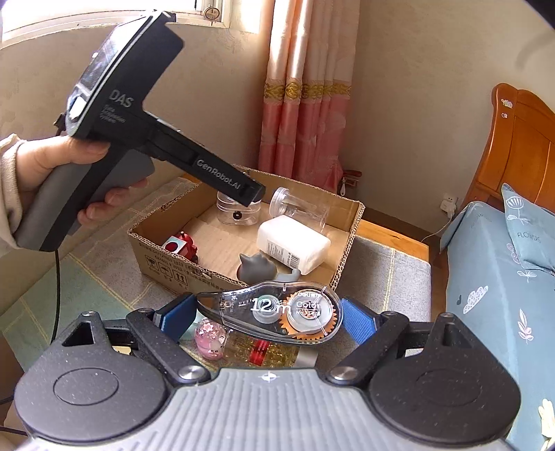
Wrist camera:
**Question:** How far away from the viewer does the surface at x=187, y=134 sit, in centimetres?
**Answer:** 55.3 centimetres

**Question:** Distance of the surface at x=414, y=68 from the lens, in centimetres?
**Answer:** 90.5 centimetres

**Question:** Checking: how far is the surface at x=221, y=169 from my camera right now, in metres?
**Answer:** 0.163 metres

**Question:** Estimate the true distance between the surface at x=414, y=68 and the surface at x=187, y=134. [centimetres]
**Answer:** 112.2 centimetres

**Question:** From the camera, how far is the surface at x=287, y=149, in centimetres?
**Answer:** 77.4 centimetres

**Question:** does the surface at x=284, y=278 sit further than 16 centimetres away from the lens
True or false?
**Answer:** true

